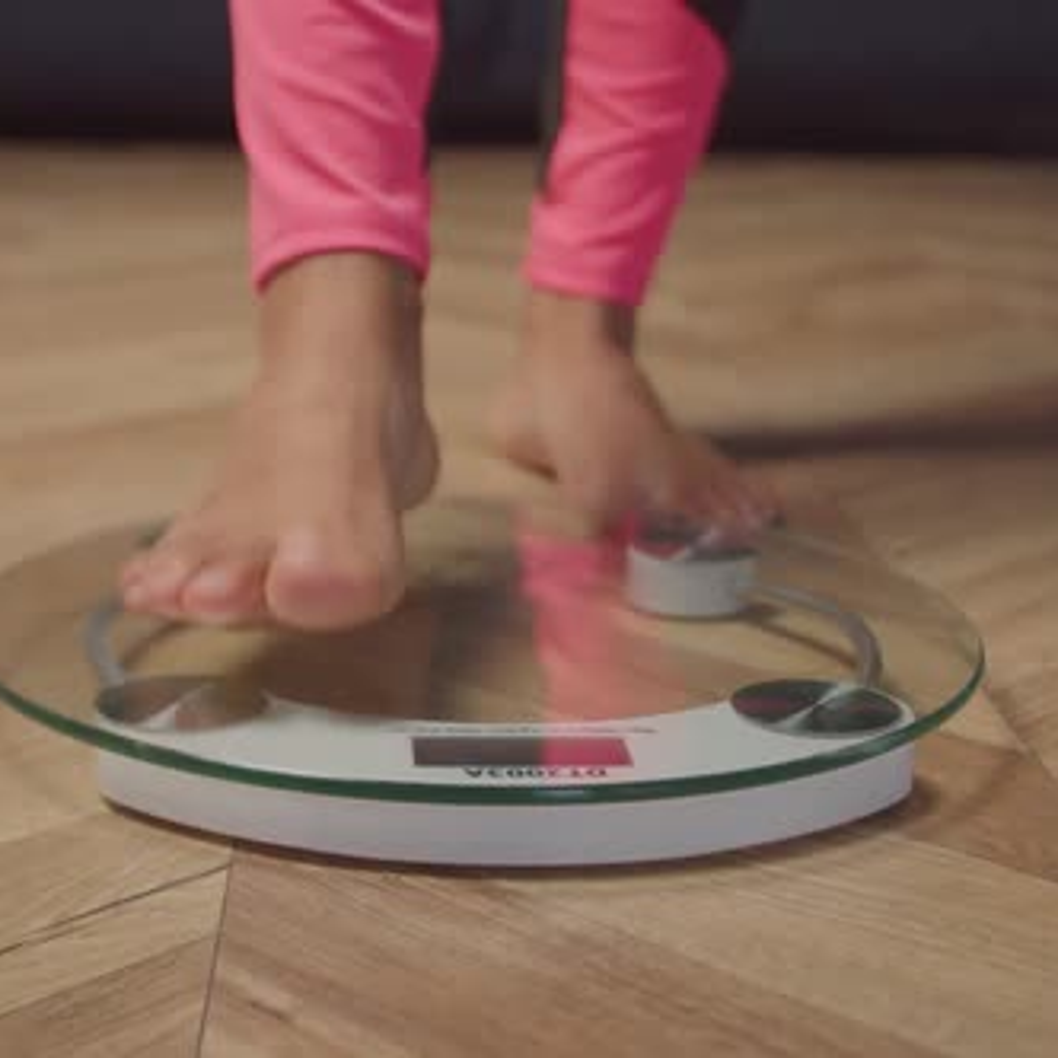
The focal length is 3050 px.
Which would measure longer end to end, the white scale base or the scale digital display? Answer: It'd be the white scale base.
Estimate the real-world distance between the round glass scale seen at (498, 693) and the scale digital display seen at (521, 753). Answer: ~7.5 cm
